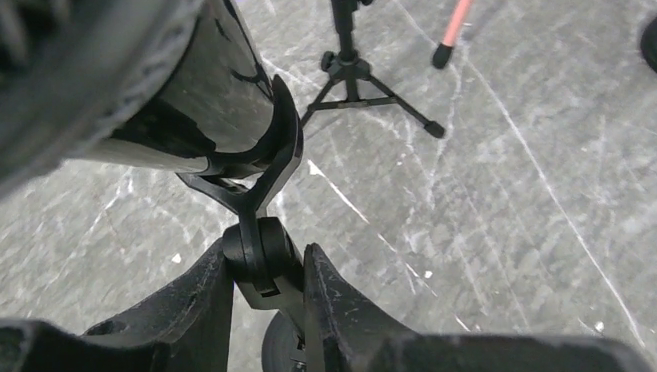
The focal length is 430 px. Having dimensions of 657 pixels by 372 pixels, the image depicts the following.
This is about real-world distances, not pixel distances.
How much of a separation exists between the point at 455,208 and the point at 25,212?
19.89 inches

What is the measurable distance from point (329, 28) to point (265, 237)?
48.8 cm

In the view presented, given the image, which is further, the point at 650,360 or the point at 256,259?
the point at 650,360

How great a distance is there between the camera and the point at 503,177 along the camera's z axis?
448 mm

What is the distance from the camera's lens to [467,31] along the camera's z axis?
536mm

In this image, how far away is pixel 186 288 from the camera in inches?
3.68

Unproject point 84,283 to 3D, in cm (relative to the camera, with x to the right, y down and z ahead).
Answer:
(-27.0, 10.8, 45.2)

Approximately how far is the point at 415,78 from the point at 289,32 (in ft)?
0.595

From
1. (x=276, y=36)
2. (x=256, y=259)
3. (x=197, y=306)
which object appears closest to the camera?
(x=197, y=306)

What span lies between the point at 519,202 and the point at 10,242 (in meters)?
0.573

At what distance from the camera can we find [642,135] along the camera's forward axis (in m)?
0.450

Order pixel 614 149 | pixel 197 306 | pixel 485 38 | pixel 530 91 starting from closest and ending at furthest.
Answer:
1. pixel 197 306
2. pixel 614 149
3. pixel 530 91
4. pixel 485 38

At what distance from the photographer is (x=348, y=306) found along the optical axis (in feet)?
0.287

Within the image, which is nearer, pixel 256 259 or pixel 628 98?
pixel 256 259

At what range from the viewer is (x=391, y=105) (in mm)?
503

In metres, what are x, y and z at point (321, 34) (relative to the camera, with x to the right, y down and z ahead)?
(-0.010, -0.196, 0.565)

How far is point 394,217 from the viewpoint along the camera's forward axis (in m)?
0.443

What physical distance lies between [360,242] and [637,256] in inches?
9.55

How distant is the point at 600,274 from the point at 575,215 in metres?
0.057

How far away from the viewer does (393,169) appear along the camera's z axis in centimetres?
46.7

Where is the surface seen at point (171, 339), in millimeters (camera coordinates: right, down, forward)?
(-24, 23, 62)

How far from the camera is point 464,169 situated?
0.457 m
